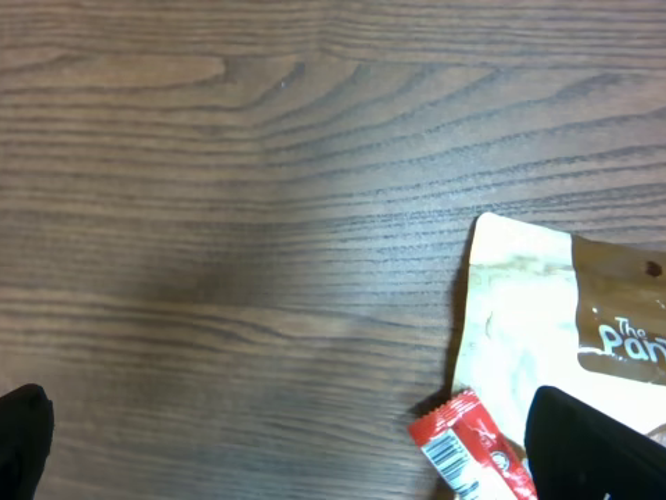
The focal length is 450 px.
1. how much further does the gripper need to advance to be level with the red packet near column 458, row 438
Measure in m. Just the number.
0.068
2. The red packet near column 458, row 438, relative to the gripper: left side or right side?
right
